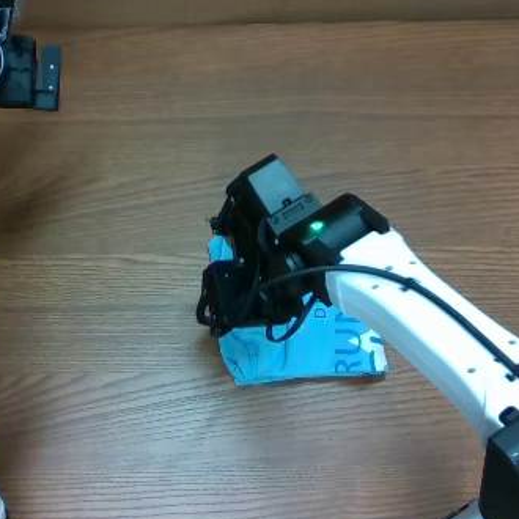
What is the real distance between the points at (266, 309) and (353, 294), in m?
0.174
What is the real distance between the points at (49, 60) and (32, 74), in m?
0.035
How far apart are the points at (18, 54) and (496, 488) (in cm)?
56.2
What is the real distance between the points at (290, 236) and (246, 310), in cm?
15.5
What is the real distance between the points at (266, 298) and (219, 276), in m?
0.056
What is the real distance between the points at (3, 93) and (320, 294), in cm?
36.6
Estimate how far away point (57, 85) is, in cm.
72.2
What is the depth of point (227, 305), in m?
0.715
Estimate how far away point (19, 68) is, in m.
0.705
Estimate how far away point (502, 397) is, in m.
0.446
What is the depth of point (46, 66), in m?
0.723
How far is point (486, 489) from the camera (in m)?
0.471
